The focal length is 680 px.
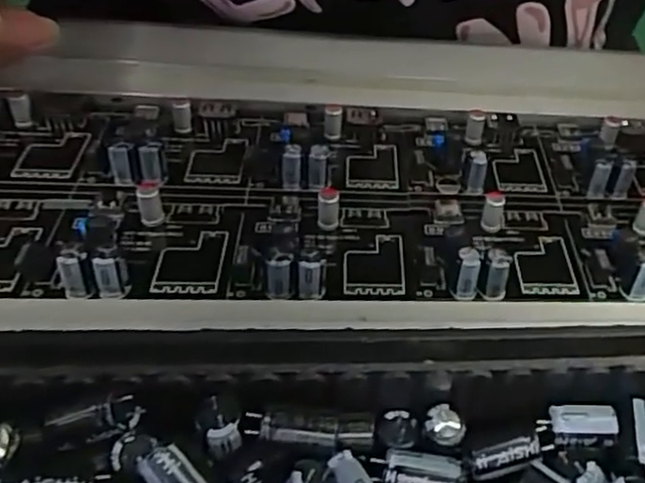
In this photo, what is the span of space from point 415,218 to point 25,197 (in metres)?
0.12

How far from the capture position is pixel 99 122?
254 millimetres

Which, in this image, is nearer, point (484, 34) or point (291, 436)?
point (291, 436)

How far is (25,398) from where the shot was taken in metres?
0.13

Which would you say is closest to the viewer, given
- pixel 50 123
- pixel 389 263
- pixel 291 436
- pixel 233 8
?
pixel 291 436

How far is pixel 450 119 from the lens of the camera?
0.26 metres

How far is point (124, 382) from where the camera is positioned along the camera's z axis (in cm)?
13.1

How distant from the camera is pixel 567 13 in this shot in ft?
0.89

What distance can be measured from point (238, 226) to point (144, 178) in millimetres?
36

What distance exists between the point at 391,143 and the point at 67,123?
11.2 cm

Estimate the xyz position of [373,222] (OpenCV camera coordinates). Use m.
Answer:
(0.017, -0.006, 0.218)

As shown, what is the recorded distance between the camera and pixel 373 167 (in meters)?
0.24

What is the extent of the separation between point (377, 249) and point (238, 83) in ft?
0.30

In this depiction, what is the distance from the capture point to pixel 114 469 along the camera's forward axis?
12.6 cm

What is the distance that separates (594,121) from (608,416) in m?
0.15

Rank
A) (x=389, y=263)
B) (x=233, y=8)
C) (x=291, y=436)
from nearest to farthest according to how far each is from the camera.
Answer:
(x=291, y=436) < (x=389, y=263) < (x=233, y=8)

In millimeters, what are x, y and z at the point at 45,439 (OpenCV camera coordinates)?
(-45, 32, 130)

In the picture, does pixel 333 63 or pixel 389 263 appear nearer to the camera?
pixel 389 263

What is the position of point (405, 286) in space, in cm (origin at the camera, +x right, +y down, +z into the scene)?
(2.5, 1.3, 19.9)

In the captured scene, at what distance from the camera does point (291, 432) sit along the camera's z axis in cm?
12.4

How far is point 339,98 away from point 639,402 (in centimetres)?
16.2

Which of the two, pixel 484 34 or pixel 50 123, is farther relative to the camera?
pixel 484 34

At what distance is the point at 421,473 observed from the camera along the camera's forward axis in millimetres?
126
